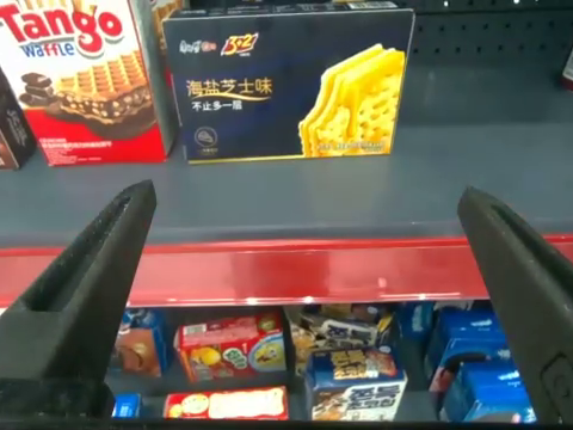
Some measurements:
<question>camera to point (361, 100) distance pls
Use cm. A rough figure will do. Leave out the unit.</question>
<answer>26</answer>
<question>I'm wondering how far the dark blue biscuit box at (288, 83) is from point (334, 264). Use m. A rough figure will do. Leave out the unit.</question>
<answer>0.12</answer>
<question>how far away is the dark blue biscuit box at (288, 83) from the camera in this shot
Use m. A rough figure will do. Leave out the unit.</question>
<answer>0.25</answer>
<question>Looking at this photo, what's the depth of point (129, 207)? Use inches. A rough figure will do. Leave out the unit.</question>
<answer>4</answer>
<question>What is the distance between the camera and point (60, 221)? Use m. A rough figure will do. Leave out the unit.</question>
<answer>0.23</answer>
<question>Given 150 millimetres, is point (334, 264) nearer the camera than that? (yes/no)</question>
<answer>No.</answer>
